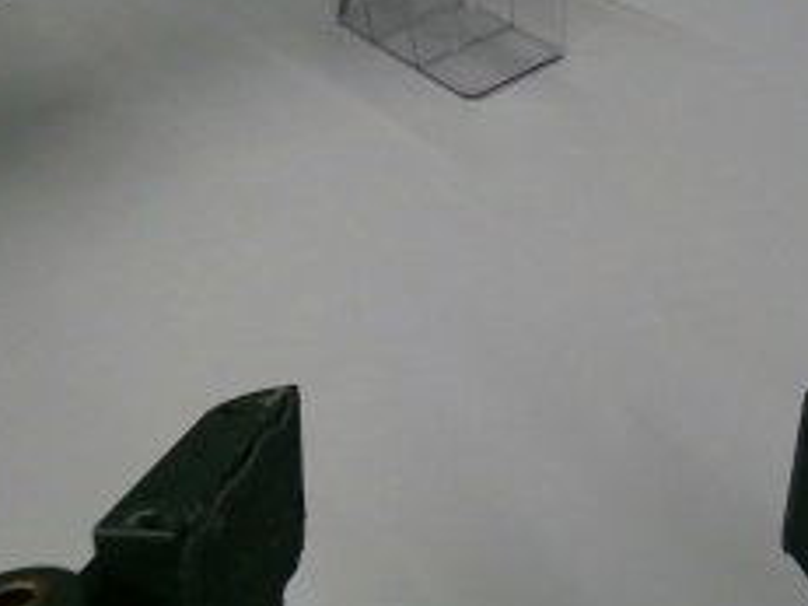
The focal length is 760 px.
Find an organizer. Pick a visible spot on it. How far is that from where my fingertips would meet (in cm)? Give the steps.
Where the fingertips would meet: at (531, 422), depth ≈ 11.2 cm
Organizer: at (459, 19), depth ≈ 35.8 cm
Forward = object depth - fingertip depth = 35.8 - 11.2 = 24.6 cm
Right of the fingertips ≈ -1.4 cm
Down from the fingertips ≈ -17.6 cm
Distance = √(forward² + right² + down²) = √(24.6² + (-1.4)² + (-17.6)²) = 30.3 cm
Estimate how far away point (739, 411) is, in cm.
21.7
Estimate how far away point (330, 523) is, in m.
0.209
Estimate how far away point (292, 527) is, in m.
0.091
